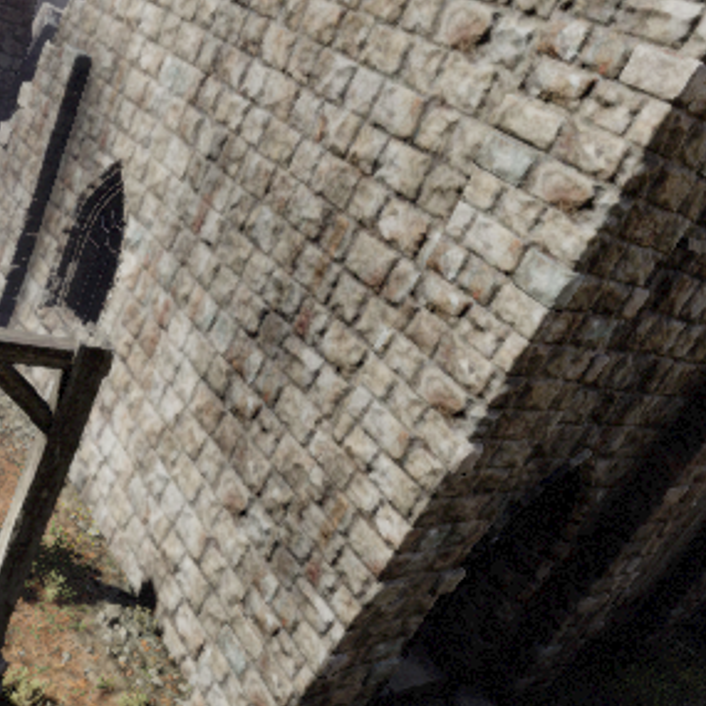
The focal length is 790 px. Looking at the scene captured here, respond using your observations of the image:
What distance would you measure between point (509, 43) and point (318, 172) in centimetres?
249

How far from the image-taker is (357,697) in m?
8.97

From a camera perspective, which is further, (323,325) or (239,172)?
(239,172)

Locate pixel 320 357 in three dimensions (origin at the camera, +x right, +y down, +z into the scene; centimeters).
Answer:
(-41, 4, 870)

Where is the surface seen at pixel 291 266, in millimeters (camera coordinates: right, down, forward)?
(-765, -1014, 9114)

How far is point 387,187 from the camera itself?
26.9 feet

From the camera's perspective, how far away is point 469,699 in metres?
11.9

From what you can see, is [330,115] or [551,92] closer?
[551,92]

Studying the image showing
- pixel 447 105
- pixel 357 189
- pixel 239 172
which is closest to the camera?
pixel 447 105

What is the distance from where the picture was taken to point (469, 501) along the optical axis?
7.79 m

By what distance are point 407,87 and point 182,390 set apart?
483 cm

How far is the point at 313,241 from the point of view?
8.89m

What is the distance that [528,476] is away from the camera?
30.5 feet

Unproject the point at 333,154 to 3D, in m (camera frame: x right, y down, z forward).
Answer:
(-0.27, -2.20, 8.77)

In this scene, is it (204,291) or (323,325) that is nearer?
(323,325)

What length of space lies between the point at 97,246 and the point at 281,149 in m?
5.00

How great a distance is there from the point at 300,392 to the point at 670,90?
4604 mm

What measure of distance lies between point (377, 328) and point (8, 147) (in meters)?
10.3

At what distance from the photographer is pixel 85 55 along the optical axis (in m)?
12.4

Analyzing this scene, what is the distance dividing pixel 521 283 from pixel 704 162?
1671 millimetres

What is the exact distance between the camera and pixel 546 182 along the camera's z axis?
22.0 feet

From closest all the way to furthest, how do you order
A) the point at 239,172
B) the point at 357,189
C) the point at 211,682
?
the point at 357,189, the point at 211,682, the point at 239,172

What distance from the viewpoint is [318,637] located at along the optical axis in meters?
8.05
